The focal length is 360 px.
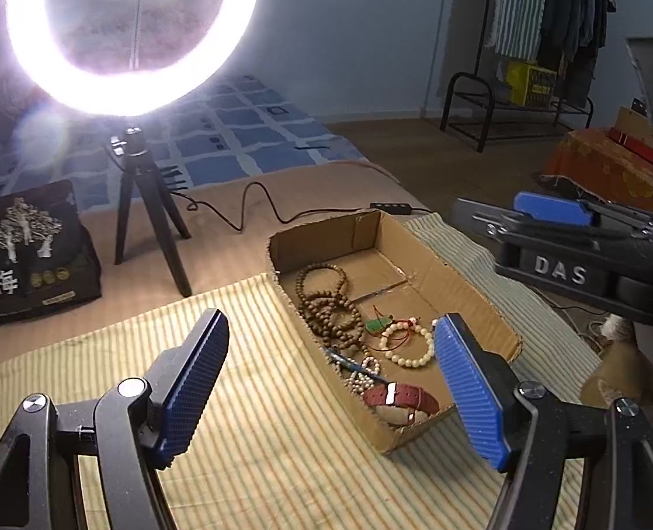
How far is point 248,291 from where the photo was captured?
421mm

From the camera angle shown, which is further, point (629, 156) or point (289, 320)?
point (629, 156)

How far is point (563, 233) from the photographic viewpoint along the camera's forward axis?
0.111 meters

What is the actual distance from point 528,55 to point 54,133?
2363 mm

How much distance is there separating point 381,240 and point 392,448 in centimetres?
28.0

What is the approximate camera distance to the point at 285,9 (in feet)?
4.433

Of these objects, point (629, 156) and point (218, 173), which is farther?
point (629, 156)

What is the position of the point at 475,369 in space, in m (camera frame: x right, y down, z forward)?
(0.039, 0.029, 0.088)

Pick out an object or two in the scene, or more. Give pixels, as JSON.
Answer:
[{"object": "black printed bag", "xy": [15, 255]}]

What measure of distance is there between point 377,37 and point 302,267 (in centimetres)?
171.7

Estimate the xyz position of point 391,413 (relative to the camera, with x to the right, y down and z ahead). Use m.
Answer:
(0.054, 0.126, 0.283)

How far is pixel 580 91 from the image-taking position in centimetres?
179.9

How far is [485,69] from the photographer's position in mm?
1966

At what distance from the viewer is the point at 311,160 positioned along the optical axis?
73.7cm

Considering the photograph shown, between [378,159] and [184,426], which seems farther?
[378,159]

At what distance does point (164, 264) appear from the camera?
450 millimetres

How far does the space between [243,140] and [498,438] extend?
0.849 meters

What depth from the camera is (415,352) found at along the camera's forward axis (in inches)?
14.41
